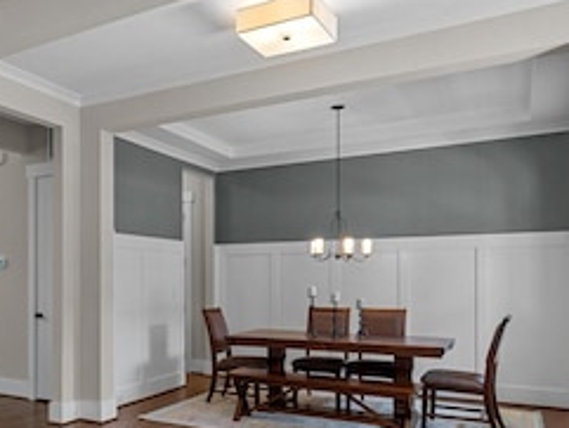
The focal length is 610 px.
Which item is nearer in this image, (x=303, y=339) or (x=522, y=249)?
(x=303, y=339)

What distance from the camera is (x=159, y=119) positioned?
5263 millimetres

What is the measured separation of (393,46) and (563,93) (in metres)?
2.38

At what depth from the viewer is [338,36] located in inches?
179

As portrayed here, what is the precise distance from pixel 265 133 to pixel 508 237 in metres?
2.74

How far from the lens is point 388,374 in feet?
18.9

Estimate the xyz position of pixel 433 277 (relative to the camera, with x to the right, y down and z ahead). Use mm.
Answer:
(1508, 751, 7585)

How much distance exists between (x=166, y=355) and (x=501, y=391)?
11.5ft

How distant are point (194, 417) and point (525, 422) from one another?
2.89 metres

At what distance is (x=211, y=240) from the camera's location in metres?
8.50

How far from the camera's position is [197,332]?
8391 millimetres

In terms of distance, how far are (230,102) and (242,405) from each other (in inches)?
104

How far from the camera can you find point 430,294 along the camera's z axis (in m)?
7.57

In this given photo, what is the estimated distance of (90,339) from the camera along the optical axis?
5102 mm

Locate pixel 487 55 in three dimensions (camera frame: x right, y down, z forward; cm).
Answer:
(114, -94, 446)

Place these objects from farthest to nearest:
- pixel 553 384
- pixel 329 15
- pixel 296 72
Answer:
pixel 553 384 > pixel 296 72 > pixel 329 15

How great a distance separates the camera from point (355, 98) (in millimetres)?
6293

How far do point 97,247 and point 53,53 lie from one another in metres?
1.71

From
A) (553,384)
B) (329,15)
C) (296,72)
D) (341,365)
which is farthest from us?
(553,384)

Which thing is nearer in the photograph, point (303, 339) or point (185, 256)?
point (303, 339)

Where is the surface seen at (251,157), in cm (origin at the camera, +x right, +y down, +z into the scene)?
(-51, -71, 827)

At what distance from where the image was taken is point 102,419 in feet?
16.6

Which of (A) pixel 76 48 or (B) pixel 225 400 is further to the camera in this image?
(B) pixel 225 400
